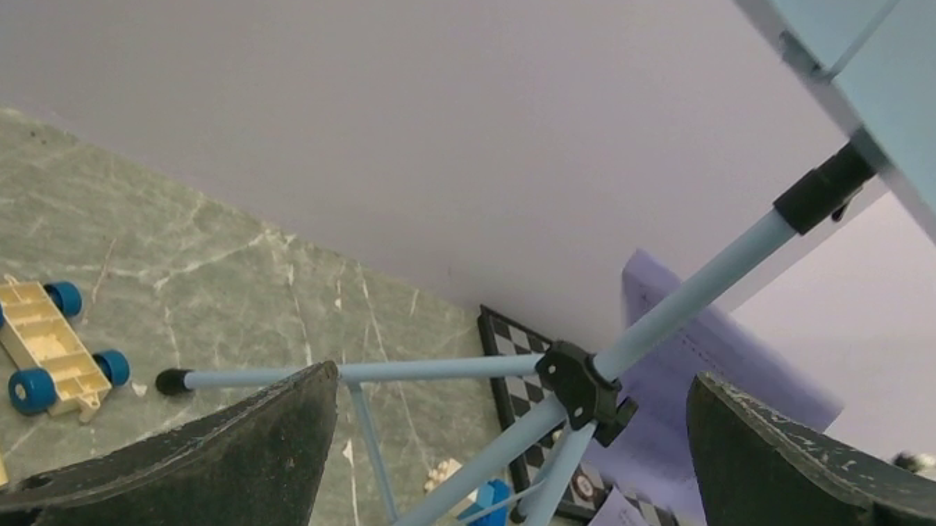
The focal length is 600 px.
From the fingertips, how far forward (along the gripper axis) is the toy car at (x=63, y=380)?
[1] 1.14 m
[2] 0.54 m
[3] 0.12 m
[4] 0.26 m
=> 3
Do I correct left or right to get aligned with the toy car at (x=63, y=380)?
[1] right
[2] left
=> 2
